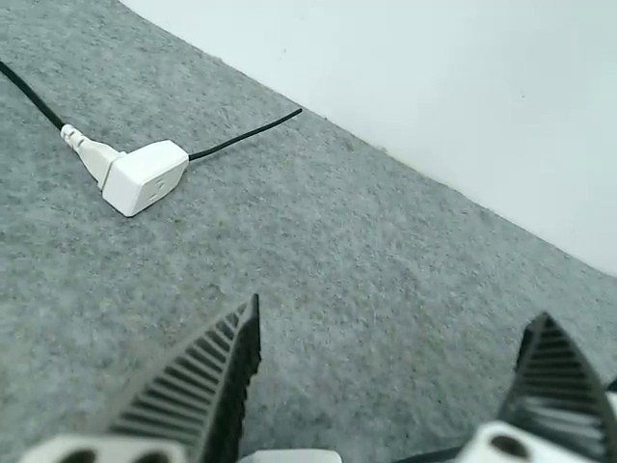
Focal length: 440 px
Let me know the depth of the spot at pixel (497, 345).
It's 29.3 cm away.
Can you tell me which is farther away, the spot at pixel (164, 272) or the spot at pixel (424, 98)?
Farther: the spot at pixel (424, 98)
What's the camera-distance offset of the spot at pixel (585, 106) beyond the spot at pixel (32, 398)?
Approximately 21.3 cm.
